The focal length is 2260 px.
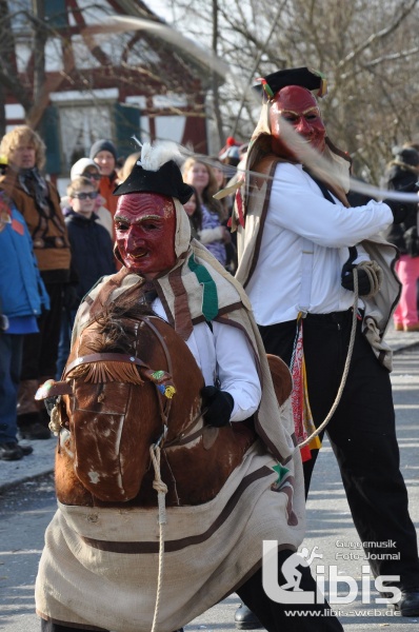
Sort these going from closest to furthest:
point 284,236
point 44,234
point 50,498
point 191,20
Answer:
point 284,236 → point 50,498 → point 44,234 → point 191,20

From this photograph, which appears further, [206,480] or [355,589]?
[355,589]

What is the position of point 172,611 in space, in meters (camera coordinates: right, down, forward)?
(-0.10, 0.81, 6.21)

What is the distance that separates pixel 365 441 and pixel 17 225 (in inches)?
273

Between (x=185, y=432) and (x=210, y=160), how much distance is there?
5.65 ft

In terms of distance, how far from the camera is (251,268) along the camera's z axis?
9.11m

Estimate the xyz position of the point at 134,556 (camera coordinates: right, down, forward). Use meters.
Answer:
(-0.20, 0.65, 6.15)

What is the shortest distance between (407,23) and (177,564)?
30696 millimetres

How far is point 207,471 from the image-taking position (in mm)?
6328

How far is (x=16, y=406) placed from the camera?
15.2 m

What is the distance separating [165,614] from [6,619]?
321 centimetres

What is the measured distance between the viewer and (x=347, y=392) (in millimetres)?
9023

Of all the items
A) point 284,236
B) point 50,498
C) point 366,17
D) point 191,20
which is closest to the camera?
point 284,236

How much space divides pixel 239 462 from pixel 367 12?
29624 millimetres

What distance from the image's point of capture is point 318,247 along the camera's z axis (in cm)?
904

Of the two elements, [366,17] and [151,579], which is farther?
[366,17]

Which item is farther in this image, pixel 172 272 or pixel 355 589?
pixel 355 589

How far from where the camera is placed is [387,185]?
1200 centimetres

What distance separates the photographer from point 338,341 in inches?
356

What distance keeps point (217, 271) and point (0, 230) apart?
26.7 feet

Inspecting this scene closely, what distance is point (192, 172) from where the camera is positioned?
749 inches

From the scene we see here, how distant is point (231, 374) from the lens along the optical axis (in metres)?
6.81

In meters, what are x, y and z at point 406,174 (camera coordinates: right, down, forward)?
(0.95, -0.68, 10.85)
